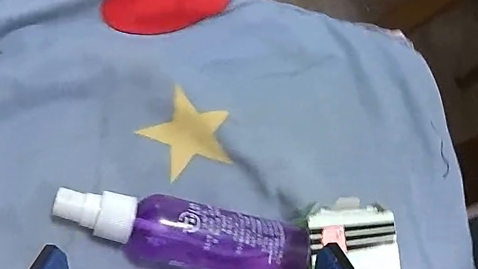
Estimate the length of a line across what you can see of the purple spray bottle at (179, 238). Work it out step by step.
Actual span ≈ 3.2 cm
Edges: (175, 266), (186, 200)
Span in the image = √((186 - 175)² + (266 - 200)²) = 67 px
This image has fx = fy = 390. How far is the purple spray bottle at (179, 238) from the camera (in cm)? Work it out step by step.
Depth = focal length × actual span / span in the image = 390 × 3.2 / 67 = 18.6 cm
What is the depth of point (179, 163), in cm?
21.2
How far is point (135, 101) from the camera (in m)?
0.211
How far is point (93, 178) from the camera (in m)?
0.192
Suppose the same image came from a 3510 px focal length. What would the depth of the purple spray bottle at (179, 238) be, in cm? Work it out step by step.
Depth = focal length × actual span / span in the image = 3510 × 3.2 / 67 = 167.6 cm
